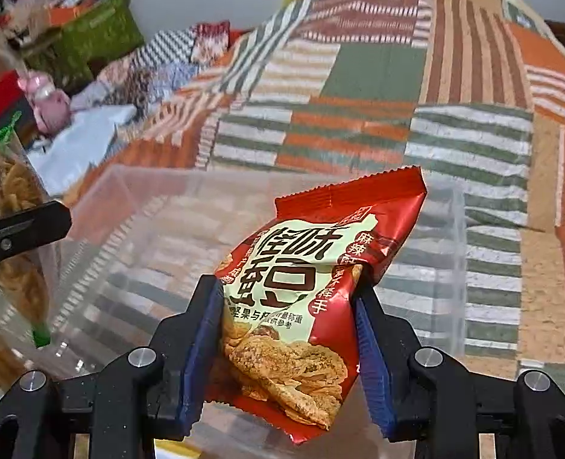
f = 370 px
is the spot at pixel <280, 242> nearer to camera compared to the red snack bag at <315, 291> No.
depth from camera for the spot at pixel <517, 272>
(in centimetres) 21.7
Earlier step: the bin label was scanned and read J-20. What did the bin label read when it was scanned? J-20
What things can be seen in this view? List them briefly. Red snack packet, black gripper fingers, clear plastic bin, striped patchwork cloth, another snack packet, pink toy
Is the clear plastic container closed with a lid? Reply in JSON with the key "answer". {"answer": "no"}
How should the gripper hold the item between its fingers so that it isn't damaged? Gently, without crushing the contents
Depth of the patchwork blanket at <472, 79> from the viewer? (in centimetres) 34.6
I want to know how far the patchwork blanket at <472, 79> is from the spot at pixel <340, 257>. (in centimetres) 34.6
